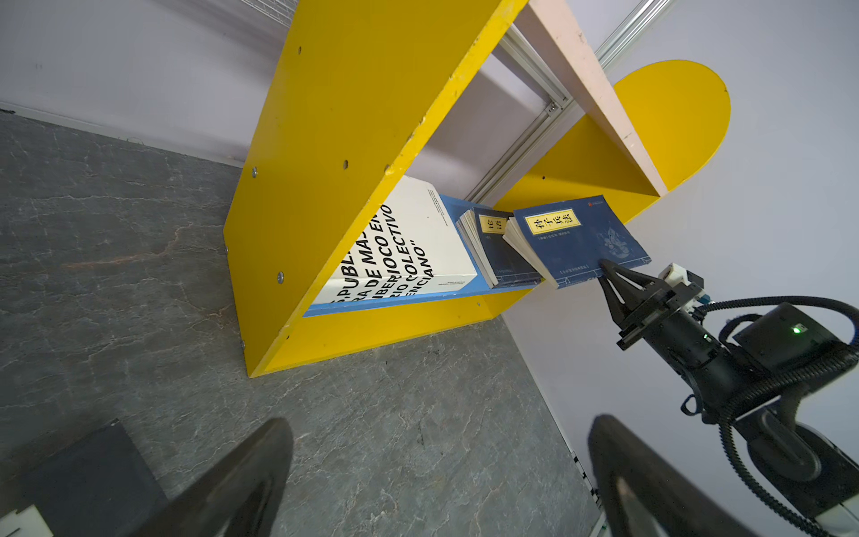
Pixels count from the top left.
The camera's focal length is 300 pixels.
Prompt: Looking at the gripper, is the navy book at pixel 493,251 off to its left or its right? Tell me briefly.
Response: Going by the photo, right.

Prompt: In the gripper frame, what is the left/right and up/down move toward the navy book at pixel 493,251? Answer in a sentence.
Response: It's 4.2 inches right and 4.9 inches down.

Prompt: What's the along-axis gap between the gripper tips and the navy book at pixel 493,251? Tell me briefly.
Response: Around 16.0 inches forward.

